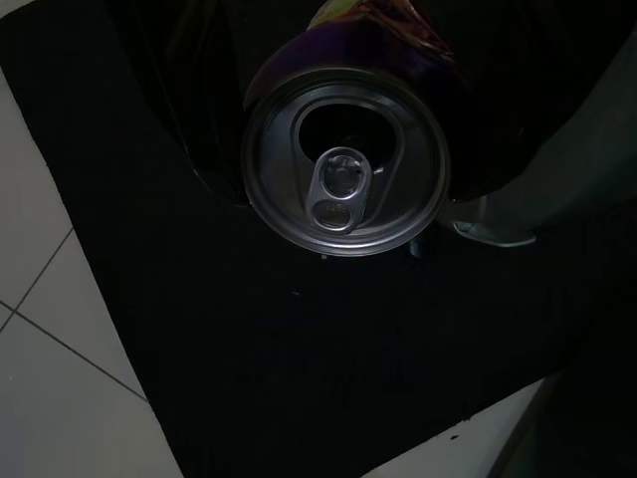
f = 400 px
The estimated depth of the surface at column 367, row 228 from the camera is 96 mm.
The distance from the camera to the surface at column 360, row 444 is 604 mm.
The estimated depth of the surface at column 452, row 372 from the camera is 611 mm.
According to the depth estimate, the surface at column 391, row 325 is 610 mm from the camera.
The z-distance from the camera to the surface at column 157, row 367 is 603 mm.
